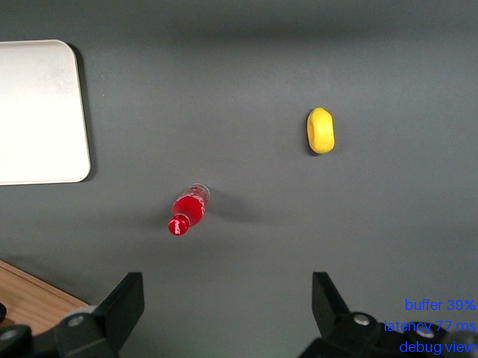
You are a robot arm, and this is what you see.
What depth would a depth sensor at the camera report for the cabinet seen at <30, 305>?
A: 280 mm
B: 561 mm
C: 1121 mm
B
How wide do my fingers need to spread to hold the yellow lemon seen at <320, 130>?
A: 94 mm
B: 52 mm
B
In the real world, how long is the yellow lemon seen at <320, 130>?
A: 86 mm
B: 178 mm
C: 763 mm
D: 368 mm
A
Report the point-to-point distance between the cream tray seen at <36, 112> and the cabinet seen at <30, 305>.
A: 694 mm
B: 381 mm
B
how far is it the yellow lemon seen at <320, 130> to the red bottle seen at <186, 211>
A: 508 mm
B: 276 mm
B
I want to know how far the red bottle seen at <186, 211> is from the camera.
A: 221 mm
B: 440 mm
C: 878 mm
B
